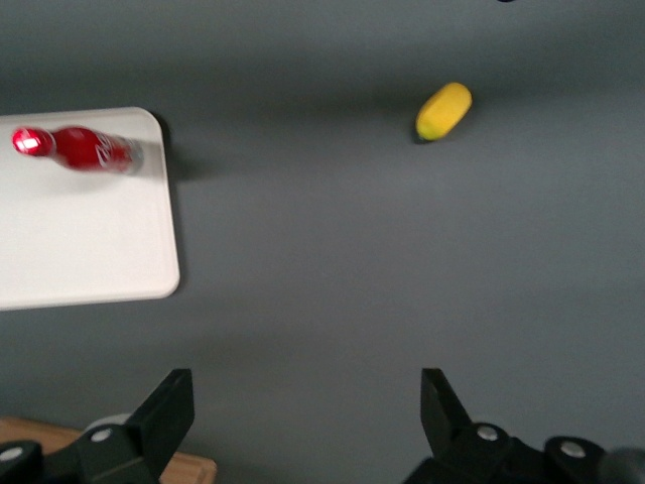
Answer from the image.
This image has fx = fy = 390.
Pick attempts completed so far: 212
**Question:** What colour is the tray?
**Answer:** White

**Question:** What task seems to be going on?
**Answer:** The robot seems to be sorting or moving small objects to or from a tray.

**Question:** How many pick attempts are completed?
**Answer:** 212 pick attempts

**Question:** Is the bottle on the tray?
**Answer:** Yes, the bottle is on the tray.

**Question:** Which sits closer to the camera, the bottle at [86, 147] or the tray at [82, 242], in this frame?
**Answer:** the bottle

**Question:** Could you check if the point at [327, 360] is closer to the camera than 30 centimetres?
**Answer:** no

